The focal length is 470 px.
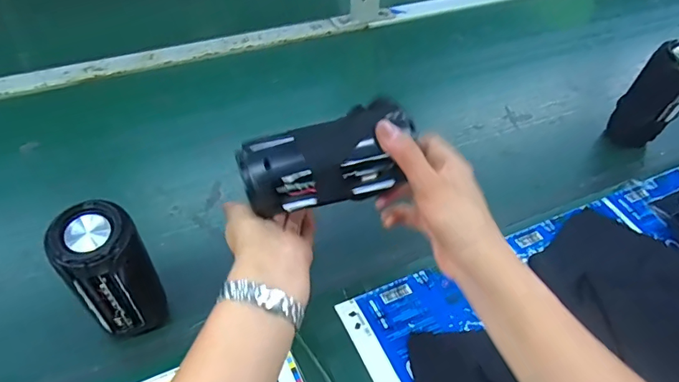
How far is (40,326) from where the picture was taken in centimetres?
45.3

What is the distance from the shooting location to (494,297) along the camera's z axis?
0.34 metres

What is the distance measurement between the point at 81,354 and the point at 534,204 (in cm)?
52.6

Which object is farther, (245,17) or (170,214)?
(245,17)

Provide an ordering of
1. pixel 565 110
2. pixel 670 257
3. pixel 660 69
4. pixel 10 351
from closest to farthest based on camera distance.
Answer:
pixel 10 351 < pixel 670 257 < pixel 660 69 < pixel 565 110

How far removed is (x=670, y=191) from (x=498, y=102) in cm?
25.8

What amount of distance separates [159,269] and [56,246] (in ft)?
0.52

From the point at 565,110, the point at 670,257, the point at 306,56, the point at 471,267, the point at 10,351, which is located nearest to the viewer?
the point at 471,267

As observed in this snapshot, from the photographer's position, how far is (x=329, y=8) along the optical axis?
1138mm

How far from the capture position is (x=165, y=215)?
55.3 centimetres

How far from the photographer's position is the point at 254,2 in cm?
114.0

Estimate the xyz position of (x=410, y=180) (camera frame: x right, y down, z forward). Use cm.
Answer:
(5.5, -0.8, 36.5)

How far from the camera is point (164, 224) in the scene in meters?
0.54

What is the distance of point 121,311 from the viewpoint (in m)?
0.41

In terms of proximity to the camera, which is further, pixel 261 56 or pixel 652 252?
pixel 261 56

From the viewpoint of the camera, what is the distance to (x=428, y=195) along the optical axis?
0.36m

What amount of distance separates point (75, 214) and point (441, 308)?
341 mm

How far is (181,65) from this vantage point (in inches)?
29.54

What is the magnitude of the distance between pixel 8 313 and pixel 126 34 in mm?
825

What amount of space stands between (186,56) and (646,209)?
2.268 feet

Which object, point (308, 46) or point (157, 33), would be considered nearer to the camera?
point (308, 46)

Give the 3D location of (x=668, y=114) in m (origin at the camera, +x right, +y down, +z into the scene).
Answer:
(0.435, -0.101, 0.628)

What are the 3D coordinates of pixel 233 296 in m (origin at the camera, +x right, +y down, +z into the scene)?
(-0.075, 0.074, 0.334)
